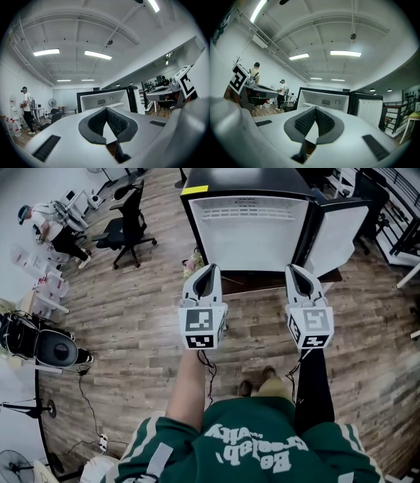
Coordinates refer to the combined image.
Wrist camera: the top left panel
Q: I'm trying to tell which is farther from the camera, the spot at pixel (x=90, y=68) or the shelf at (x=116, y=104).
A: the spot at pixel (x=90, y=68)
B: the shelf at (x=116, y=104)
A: A: the spot at pixel (x=90, y=68)
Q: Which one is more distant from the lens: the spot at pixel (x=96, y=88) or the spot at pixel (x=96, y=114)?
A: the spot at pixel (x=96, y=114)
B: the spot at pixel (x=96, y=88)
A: B: the spot at pixel (x=96, y=88)
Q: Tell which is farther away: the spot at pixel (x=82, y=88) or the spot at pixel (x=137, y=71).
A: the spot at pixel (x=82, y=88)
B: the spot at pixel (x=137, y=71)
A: A: the spot at pixel (x=82, y=88)
